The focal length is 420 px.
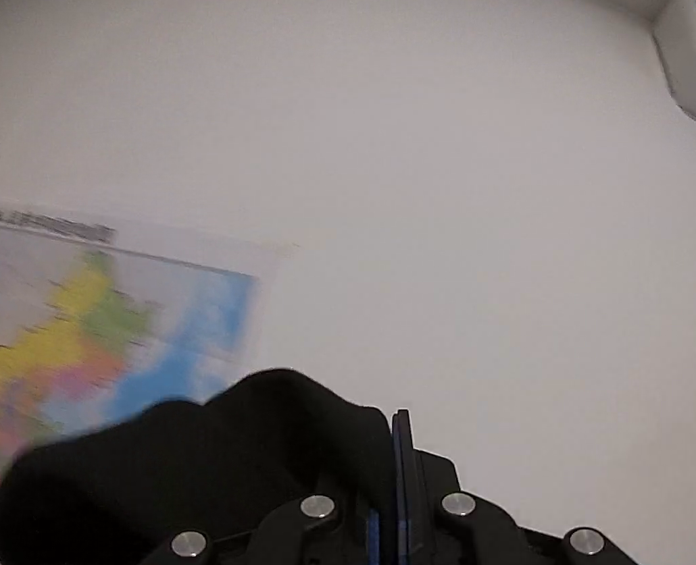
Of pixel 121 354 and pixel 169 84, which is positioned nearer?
pixel 121 354

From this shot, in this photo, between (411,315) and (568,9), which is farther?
(568,9)

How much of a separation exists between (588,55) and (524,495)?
97.5 centimetres

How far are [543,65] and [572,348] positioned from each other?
0.617 metres

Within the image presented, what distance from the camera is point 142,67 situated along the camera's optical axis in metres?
0.690

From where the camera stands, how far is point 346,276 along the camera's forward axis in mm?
563

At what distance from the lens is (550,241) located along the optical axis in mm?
602

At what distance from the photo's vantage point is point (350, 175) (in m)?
0.614

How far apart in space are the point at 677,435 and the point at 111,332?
91.9 cm

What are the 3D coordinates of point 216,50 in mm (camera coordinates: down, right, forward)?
(-461, -265, 701)

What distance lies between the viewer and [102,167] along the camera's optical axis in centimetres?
60.9

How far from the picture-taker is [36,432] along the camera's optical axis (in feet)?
1.529

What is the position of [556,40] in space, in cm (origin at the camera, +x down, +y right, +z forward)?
(-59.8, 48.0, 78.3)

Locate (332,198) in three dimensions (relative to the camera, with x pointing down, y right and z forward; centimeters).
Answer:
(-12.4, -2.3, 60.0)

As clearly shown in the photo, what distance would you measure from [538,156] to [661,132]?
0.420 m

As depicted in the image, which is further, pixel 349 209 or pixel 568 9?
pixel 568 9

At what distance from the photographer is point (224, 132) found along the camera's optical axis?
632 millimetres

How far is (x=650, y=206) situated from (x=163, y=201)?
2.853ft

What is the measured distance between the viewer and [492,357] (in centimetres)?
53.7

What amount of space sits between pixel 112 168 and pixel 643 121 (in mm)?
1088

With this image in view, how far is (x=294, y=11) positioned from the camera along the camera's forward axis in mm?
748
